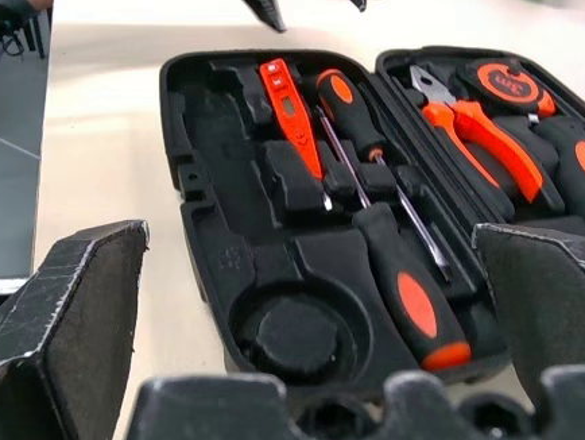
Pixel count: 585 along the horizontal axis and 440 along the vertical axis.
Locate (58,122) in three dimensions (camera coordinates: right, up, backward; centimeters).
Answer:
(-13.7, 5.8, -30.8)

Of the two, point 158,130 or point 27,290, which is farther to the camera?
point 158,130

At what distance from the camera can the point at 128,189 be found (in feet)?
0.916

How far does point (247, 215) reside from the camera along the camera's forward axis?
27.1cm

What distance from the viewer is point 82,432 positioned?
6.5 cm

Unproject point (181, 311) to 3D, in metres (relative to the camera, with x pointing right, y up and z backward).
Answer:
(-0.049, -0.040, -0.233)

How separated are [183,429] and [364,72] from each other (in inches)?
13.21

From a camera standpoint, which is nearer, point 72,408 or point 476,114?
point 72,408

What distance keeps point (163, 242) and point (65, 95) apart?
0.137 meters

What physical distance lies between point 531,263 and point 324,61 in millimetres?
306

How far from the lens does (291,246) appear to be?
25.3cm

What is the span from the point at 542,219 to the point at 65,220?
25.0 cm

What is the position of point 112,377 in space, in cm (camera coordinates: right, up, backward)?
(-2.6, -2.3, -7.6)

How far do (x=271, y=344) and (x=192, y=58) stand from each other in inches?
7.78

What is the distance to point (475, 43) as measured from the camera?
488mm

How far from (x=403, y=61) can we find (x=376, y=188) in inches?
5.67

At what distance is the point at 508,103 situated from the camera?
1.187ft

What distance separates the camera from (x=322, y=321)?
226 mm

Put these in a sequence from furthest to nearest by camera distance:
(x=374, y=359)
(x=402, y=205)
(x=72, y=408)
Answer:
(x=402, y=205)
(x=374, y=359)
(x=72, y=408)

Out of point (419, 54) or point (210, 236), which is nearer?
point (210, 236)

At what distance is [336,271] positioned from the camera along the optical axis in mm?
241

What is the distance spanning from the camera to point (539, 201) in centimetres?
30.3

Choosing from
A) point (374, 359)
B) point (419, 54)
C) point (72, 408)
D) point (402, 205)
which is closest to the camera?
point (72, 408)
